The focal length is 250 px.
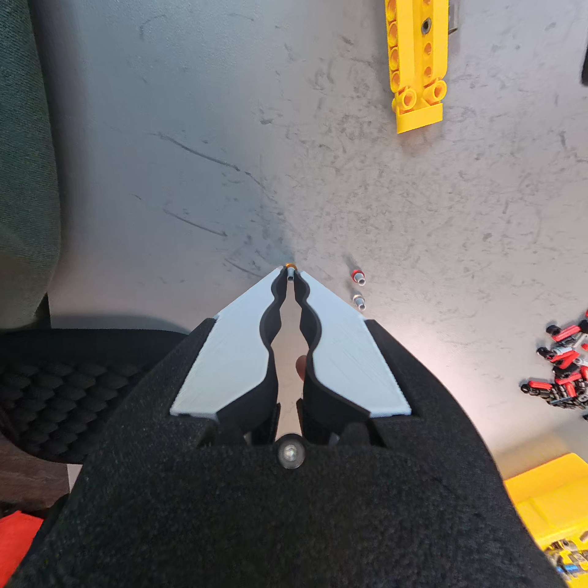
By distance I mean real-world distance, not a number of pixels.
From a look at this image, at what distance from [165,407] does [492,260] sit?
0.629 ft

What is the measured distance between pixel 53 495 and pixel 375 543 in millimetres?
2357

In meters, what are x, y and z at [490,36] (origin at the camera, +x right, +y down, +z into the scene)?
(0.089, -0.117, 0.112)

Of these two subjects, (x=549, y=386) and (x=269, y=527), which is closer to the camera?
(x=269, y=527)

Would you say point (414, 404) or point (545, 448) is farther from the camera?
point (545, 448)

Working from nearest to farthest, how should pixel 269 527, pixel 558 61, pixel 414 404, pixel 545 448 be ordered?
pixel 269 527
pixel 414 404
pixel 558 61
pixel 545 448

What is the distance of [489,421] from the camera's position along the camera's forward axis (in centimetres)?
21.9

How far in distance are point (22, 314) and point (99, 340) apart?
4.3cm

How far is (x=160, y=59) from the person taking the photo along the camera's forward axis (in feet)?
0.377

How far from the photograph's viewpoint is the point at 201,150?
0.130 metres

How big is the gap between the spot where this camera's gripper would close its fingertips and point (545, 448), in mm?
300

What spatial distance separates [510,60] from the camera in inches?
4.56

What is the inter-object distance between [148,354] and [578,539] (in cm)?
53.0

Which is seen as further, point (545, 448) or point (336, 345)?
point (545, 448)

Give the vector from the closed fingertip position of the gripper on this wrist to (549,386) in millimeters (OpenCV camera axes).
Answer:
(204, 89, 45)

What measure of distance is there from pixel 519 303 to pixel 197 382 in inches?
8.26

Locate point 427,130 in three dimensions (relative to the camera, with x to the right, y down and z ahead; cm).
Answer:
(6.9, -8.5, 12.7)

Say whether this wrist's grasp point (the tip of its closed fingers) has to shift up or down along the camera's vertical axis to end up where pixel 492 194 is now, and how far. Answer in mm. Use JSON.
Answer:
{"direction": "up", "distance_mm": 42}

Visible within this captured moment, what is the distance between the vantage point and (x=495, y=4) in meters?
0.108

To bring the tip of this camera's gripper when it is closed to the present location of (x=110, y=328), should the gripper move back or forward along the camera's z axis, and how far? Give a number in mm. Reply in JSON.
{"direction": "forward", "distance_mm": 22}

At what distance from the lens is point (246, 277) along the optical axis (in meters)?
0.161

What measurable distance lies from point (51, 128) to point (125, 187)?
4.0 cm

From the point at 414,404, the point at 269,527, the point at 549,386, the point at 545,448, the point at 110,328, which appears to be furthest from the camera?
the point at 545,448

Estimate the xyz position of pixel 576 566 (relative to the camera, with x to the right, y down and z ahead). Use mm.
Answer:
(369, 356, 322)

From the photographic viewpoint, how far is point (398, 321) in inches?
6.92

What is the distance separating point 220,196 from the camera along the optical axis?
14.0 cm

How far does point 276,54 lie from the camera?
0.376 feet
